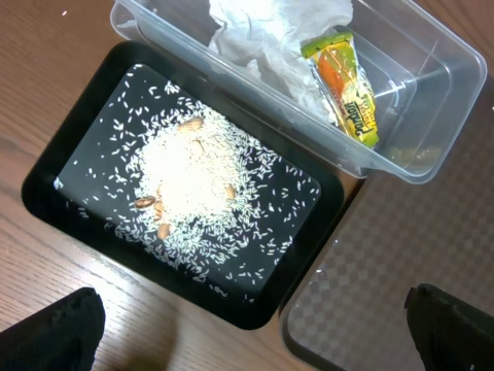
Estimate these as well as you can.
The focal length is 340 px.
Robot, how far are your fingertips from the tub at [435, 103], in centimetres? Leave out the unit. 32.7
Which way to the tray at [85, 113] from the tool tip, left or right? left
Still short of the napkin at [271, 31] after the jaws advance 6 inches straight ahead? yes
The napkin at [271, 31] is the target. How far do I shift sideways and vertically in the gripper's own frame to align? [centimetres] 1.8 to the right and 6.5 up
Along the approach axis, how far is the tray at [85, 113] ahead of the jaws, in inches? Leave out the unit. 10.2
